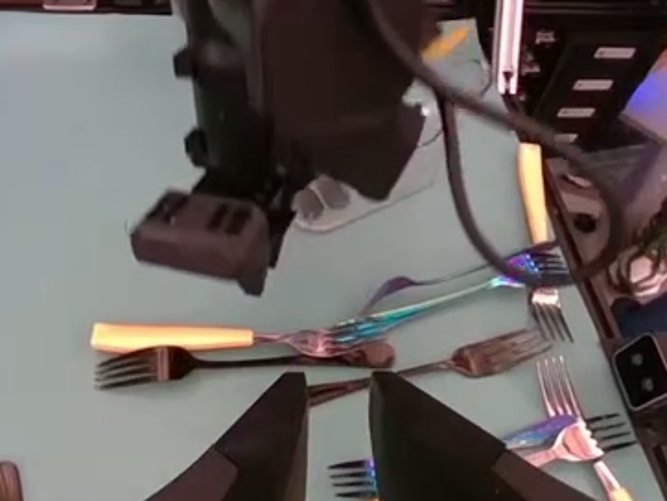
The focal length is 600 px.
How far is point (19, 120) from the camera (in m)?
0.52
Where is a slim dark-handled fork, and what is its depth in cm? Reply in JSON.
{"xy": [492, 356], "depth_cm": 42.2}
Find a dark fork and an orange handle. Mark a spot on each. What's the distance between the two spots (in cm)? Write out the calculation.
Dark fork: pixel (157, 365), depth ≈ 39.6 cm
Orange handle: pixel (113, 337), depth ≈ 40.4 cm
Offset in the image plane ≈ 3.6 cm
Depth offset = 40.4 − 39.6 = 0.8 cm
Distance = √(offset in the image plane² + depth offset²) = √(3.6² + 0.8²) = 3.7 cm
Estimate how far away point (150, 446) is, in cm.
37.9
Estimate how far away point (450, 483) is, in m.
0.07
